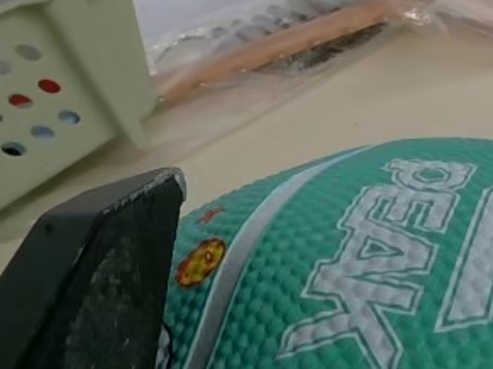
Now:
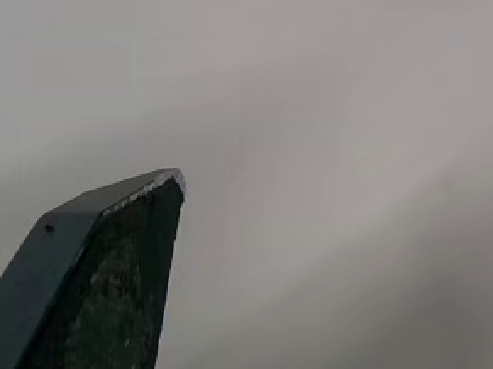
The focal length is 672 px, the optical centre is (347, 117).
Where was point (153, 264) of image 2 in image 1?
on the gripper
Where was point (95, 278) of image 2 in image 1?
on the gripper
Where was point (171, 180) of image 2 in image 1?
on the gripper
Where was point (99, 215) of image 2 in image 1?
on the gripper
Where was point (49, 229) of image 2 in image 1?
on the gripper
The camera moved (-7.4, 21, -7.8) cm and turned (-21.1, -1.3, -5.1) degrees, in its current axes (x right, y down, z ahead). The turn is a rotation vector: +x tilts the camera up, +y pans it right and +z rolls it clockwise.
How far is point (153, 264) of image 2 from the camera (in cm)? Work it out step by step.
In image 1: it moves with the camera, so can't triangulate
Depth ≈ 8.8 cm
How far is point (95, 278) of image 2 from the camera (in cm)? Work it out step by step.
In image 1: it moves with the camera, so can't triangulate
Depth ≈ 6.9 cm
